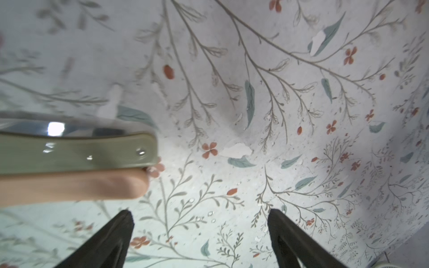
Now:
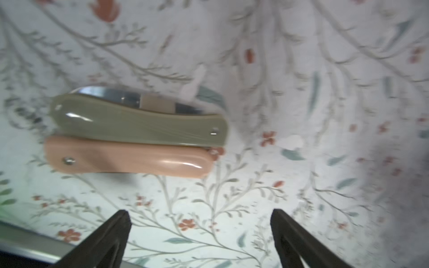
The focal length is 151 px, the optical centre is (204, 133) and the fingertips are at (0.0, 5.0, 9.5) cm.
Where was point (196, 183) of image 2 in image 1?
[140, 202]
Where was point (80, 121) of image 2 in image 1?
out of view
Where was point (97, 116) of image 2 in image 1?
out of view
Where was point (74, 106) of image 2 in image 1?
out of view
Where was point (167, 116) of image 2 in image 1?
[82, 142]
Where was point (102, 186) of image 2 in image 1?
[30, 217]
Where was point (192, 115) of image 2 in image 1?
[113, 136]
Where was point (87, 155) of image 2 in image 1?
out of view
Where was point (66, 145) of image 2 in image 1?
out of view
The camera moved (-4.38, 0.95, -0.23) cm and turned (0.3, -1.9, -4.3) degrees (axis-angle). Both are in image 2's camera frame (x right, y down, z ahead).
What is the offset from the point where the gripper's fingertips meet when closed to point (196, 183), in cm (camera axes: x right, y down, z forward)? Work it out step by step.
Match in image 1: (140, 202)
Lens distortion: small
Corrected for the turn = (140, 202) rotated by (-0.3, 1.9, 4.3) degrees = (141, 197)
Shift in x = 141 − 196 = -55 px
Pixels from centre = 141 − 204 = -63 px
Depth = (focal length × move right − pixels from centre × move ahead) / shift = (151 × (-4.38) − (-63) × (-0.23)) / (-55) = (-661.38 − 14.49) / (-55) = -675.87 / (-55) = 12.3 cm
Right of the camera ≈ -0.7 cm
Down from the camera ≈ 3.9 cm
Offset = (right, down, depth) − fingertips = (-0.7, 3.9, 12.3) − (0.0, 5.0, 9.5) = (-0.7, -1.1, 2.8) cm
Between the fingers? no
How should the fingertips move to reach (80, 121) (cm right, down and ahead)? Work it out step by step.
Match in image 1: out of view, so can't triangulate
Estimated depth ≈ 7.8 cm
Right of the camera = (x − centre x) × depth / focal length = (80 − 204) × 7.8 / 151 = -6.4 cm
Down from the camera = (y − centre y) × depth / focal length = (121 − 133) × 7.8 / 151 = -0.6 cm
Offset = (right, down, depth) − fingertips = (-6.4, -0.6, 7.8) − (0.0, 5.0, 9.5) = (-6.4, -5.6, -1.7) cm
Between the fingers? no
